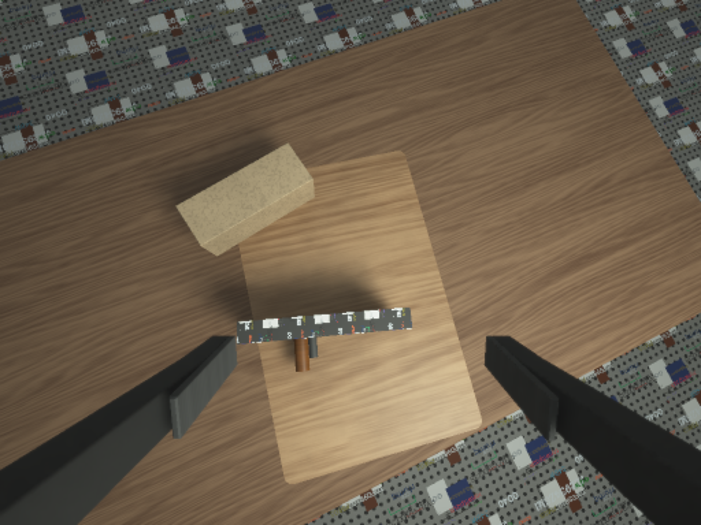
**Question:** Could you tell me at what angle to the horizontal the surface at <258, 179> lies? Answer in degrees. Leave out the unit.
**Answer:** 0

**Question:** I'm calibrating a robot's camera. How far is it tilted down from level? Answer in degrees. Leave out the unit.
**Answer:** 79

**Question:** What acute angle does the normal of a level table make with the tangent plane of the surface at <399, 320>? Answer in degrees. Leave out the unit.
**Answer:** 90

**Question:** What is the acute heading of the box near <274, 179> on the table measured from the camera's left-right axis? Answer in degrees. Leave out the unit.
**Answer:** 34

